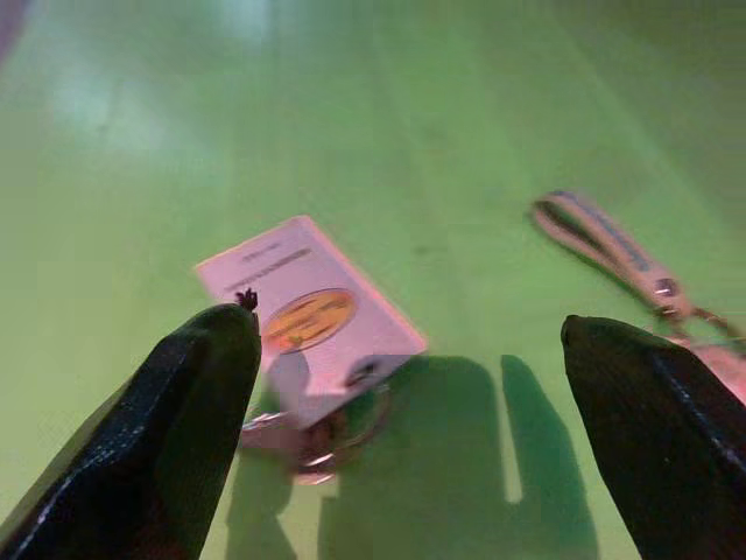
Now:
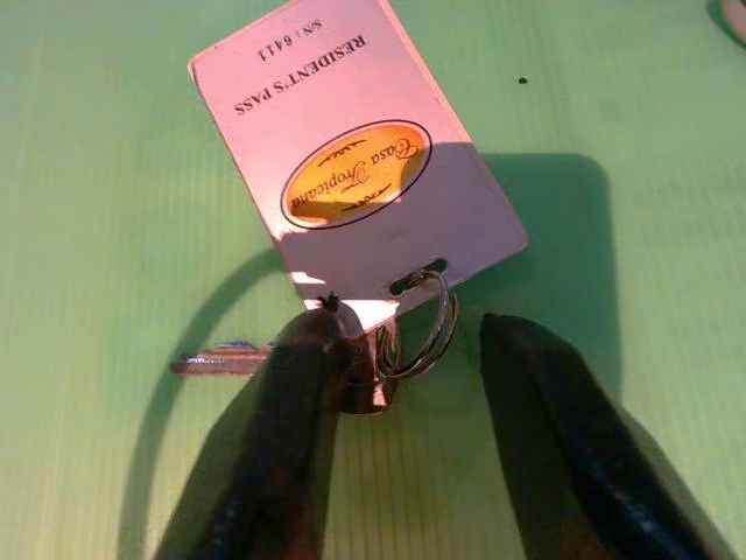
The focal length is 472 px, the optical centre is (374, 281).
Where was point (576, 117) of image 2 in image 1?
[457, 275]
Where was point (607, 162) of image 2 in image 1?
[478, 303]
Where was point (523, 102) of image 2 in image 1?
[423, 265]
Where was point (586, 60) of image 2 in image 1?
[462, 242]
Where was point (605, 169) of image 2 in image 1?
[477, 307]
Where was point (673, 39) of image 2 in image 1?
[512, 231]
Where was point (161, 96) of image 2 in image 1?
[173, 255]
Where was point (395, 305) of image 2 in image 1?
[340, 397]
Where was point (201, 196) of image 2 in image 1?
hidden
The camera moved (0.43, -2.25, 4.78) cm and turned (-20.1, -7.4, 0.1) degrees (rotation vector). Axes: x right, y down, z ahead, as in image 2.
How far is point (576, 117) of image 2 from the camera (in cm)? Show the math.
Match in image 1: (457, 275)
Lens distortion: small
With the camera's turn undone = (457, 275) rotated by (20.1, 7.4, -0.1) degrees = (531, 98)
Shift in x = 531 − 576 = -45 px
Pixels from centre = 531 − 374 = 157 px
Depth = (focal length × move right − pixels from centre × move ahead) / shift = (472 × 0.43 − 157 × 4.78) / (-45) = (202.96 − 750.46) / (-45) = -547.5 / (-45) = 12.2 cm
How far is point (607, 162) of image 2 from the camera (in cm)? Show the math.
Match in image 1: (478, 303)
Lens distortion: small
With the camera's turn undone = (478, 303) rotated by (20.1, 7.4, -0.1) degrees = (551, 130)
Shift in x = 551 − 607 = -56 px
Pixels from centre = 551 − 374 = 177 px
Depth = (focal length × move right − pixels from centre × move ahead) / shift = (472 × 0.43 − 177 × 4.78) / (-56) = (202.96 − 846.06) / (-56) = -643.1 / (-56) = 11.5 cm
